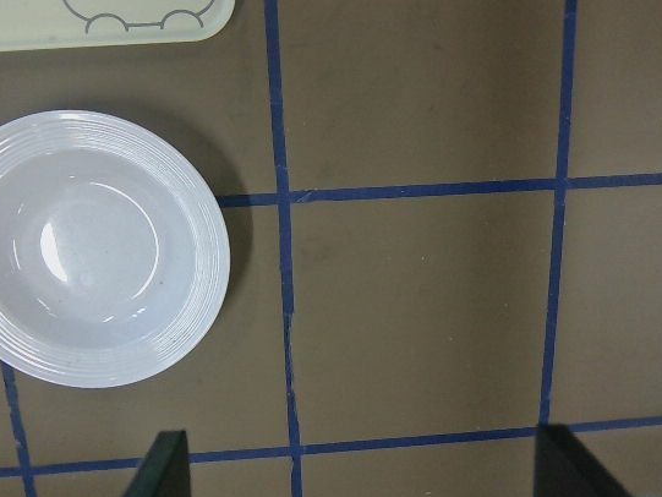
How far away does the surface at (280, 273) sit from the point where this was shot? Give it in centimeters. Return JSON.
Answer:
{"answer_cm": 48.9}
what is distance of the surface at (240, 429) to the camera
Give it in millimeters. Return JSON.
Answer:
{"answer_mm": 527}
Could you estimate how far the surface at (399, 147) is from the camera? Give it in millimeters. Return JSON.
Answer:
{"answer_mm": 468}
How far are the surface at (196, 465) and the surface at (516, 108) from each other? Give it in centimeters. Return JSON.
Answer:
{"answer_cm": 42.8}
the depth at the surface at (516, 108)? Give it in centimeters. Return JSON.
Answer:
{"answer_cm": 46.8}
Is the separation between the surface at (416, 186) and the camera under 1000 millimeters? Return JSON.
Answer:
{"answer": true}
